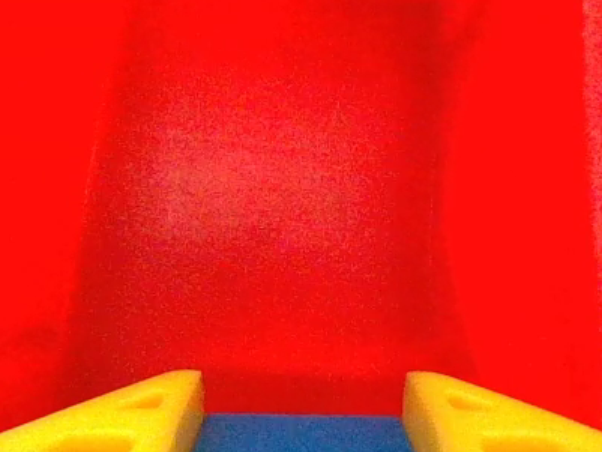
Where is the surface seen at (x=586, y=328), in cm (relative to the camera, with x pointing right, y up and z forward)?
(4.5, -1.6, 9.4)

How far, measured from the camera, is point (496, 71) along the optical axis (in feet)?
0.446

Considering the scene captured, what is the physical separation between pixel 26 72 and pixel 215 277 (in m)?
0.072

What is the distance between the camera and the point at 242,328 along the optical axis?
159 mm

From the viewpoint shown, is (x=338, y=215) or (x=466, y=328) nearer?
(x=466, y=328)

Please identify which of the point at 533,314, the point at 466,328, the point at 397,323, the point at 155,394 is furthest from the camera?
the point at 397,323

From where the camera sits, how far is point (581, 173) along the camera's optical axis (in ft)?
0.321

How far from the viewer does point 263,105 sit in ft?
0.559

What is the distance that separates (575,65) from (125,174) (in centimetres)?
11.5

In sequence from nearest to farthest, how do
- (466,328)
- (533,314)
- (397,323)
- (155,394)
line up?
(155,394) < (533,314) < (466,328) < (397,323)

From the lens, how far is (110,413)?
0.077 metres

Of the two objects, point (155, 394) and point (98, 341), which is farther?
point (98, 341)

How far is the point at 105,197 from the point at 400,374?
3.65 inches

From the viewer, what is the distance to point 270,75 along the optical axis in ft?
0.564

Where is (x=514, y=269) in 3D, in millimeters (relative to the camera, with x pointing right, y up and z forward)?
(43, -9, 120)

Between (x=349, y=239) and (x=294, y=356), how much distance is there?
0.115ft

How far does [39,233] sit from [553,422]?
0.107 metres

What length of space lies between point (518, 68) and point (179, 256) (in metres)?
0.097

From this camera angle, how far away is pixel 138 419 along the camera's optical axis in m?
0.076

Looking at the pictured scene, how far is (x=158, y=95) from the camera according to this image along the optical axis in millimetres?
167

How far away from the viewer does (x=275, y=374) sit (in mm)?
158

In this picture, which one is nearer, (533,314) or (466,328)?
(533,314)

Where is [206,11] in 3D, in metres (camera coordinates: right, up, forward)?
(-0.028, 0.064, 0.172)
